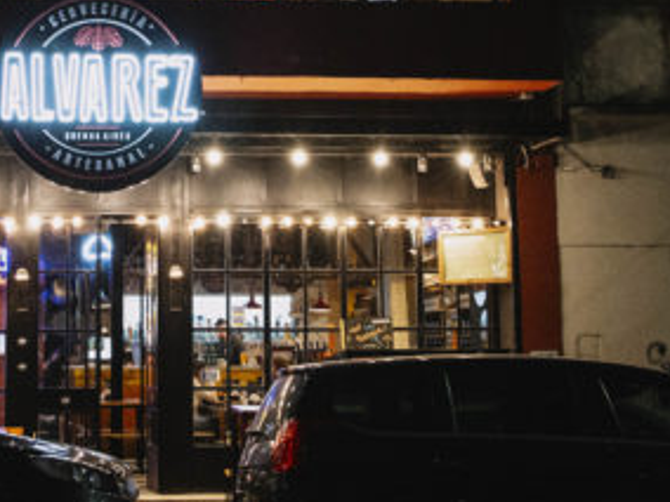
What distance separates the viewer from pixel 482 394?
355 inches

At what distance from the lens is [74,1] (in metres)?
13.2

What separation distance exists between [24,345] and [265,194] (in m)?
3.17

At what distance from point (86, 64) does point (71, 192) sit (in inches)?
69.5

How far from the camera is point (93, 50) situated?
43.1 ft

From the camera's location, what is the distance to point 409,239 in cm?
1535

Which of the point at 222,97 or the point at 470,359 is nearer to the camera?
the point at 470,359

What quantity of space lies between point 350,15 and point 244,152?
193 centimetres

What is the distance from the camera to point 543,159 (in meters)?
15.1

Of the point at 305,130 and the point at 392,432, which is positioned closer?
the point at 392,432

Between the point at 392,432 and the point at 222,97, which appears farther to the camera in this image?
the point at 222,97

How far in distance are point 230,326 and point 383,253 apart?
196cm

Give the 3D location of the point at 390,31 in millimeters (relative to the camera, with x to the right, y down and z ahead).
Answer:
(596, -2368, 14190)

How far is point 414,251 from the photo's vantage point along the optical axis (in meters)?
15.3

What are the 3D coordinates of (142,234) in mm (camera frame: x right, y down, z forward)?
(-2245, -184, 15234)

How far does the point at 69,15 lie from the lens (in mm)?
13150

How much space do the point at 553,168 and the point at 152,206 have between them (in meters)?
4.49

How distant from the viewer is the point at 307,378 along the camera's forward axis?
29.6 feet

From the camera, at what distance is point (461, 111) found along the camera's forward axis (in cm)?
1513

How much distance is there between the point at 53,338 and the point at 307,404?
666 centimetres

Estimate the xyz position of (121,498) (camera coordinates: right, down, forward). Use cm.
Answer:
(-137, 159, 847)
